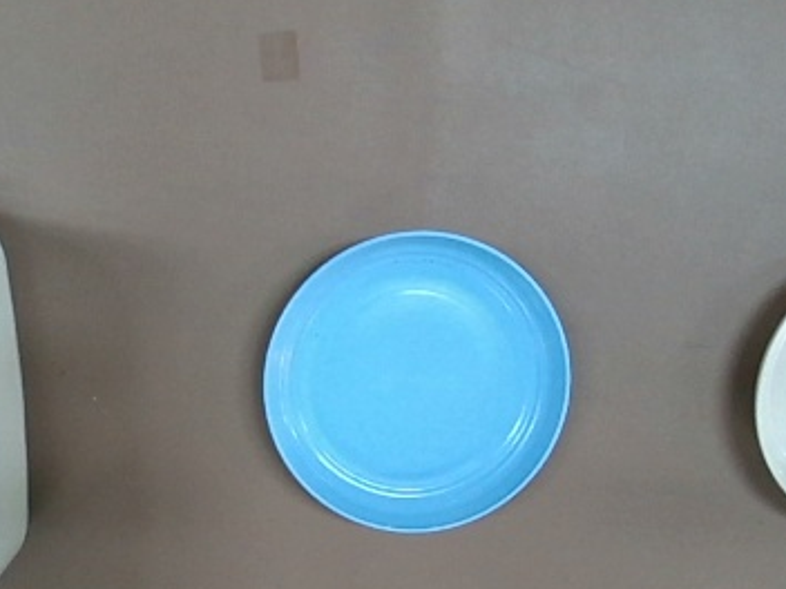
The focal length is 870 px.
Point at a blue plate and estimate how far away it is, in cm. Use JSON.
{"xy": [420, 362], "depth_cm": 57.0}
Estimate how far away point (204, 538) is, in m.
0.595
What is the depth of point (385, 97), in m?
0.545
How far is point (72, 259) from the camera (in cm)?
55.7
